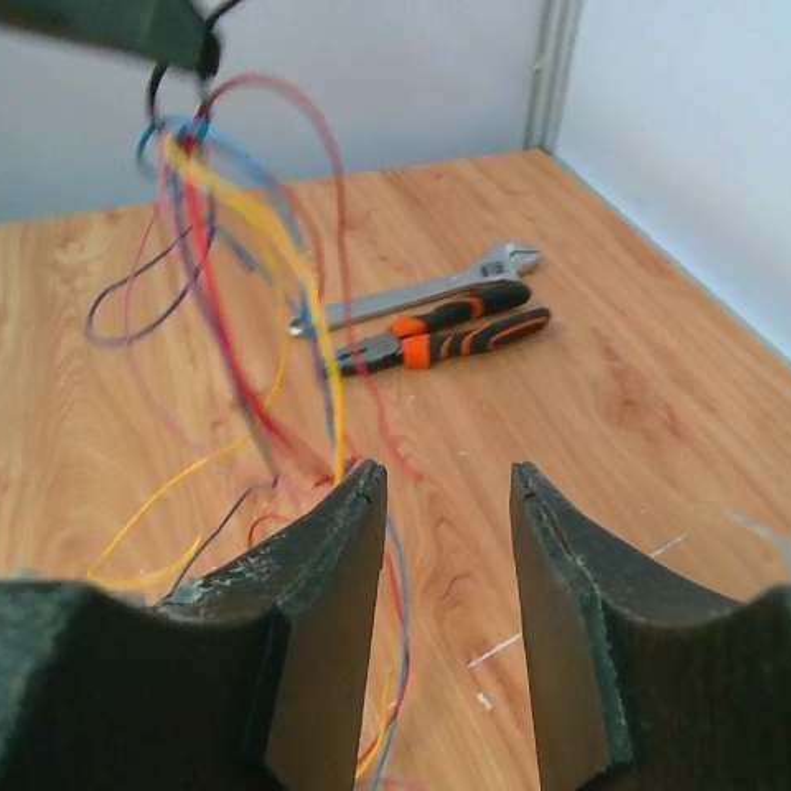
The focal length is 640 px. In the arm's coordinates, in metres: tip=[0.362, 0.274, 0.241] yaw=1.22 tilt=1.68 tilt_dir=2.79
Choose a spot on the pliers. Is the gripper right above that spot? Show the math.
Pliers: pixel (414, 341)
Going straight down, the gripper lands at: (400, 772)
Gap right in the image ≈ -0.005 m, ignoring height (the point only appears right of the landing spot because of the viewpoint)
Gap up in the image ≈ 0.291 m
Image right, in the arm's axes = (cos(yaw), sin(yaw)) = (cos(1.22), sin(1.22)) = (0.344, 0.939)
Image up, in the arm's axes = (-sin(yaw), cos(yaw)) = (-0.939, 0.344)
Move = gap right × image right + gap up × image up = -0.005 × (0.344, 0.939) + 0.291 × (-0.939, 0.344) = (-0.275, 0.095) m
New position = tip + move = (0.362, 0.274) + (-0.275, 0.095) = (0.087, 0.369) m
Distance to move = √((-0.275)² + 0.095²) = 0.291 m
Lined up (within 0.02 m)? 0.291 ≥ 0.02, so no
